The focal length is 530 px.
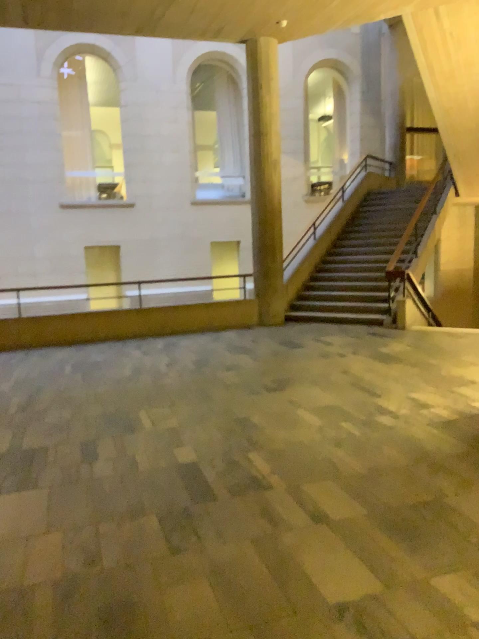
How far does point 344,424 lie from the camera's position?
14.3 feet

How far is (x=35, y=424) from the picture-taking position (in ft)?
14.8

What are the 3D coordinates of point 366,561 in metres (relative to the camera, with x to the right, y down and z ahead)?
(0.60, 1.17, 2.52)

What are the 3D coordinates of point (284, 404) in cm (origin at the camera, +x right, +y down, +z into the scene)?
(42, 84, 489)

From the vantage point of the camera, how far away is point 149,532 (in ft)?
9.34

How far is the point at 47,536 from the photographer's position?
282 centimetres

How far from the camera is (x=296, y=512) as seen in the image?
2994mm

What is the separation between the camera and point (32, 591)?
2.38 m

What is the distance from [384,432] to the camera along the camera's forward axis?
4152 millimetres

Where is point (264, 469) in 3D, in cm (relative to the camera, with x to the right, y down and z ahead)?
(17, 104, 356)

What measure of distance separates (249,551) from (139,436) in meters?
1.80

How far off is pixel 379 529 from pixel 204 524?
925 millimetres

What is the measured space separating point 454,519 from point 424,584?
616 millimetres

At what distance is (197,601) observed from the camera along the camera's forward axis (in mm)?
2291

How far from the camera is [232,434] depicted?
4.20 m

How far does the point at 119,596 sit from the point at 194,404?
2.63m
